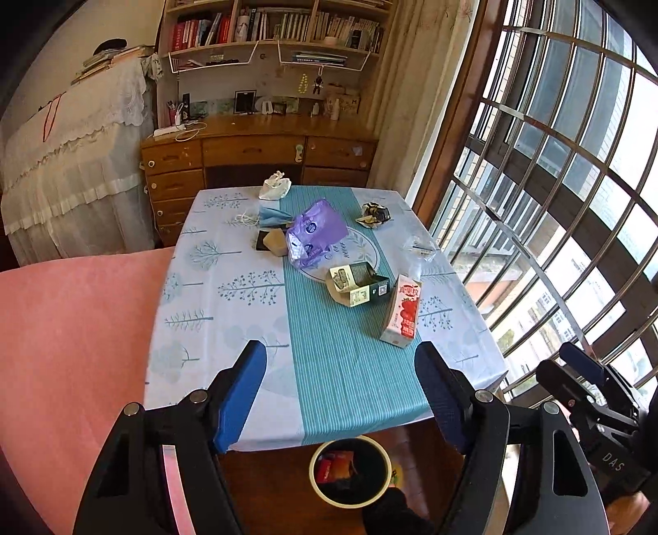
> For this photo, is point 399,117 or point 525,232 closer to the camera? Reply in plain English.
Should be point 525,232.
> Which is at less depth: point 152,178 or point 191,215? Reply in plain English.
Point 191,215, it seems.
> Are the camera and point 408,241 separated by more than 30 cm?
Yep
> How much distance separates the camera from point 242,142? Reply in plain English.
Point 242,142 sits about 96.4 cm away.
> the depth at point 464,103? Reply in plain English.
Close to 72.1 cm.
> Could you tell me how far apart point 242,142 and point 399,117 really are? Reply in plain English.
Around 69.7 cm.
